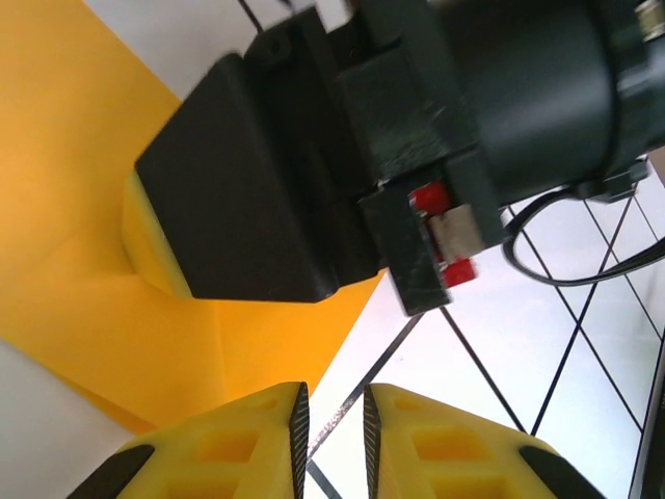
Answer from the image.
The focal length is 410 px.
How far are you from the orange paper sheet at (153, 358)? Measure from the fingertips. Use centimetres. -> 6.7cm
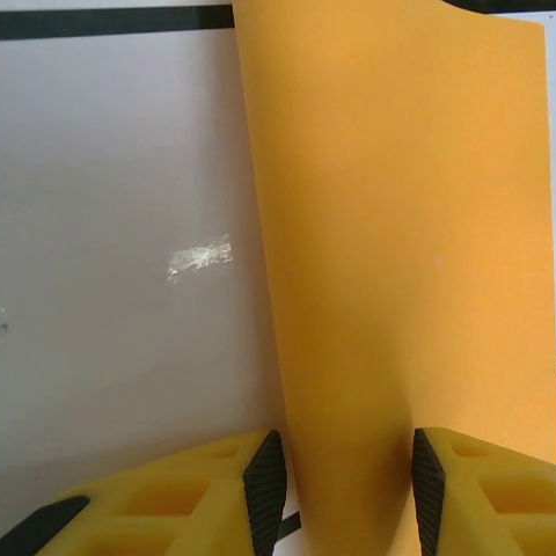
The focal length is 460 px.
How far are you from the orange paper sheet at (399, 121)? Measure from the fingertips. Use centimetres. -> 6.9cm
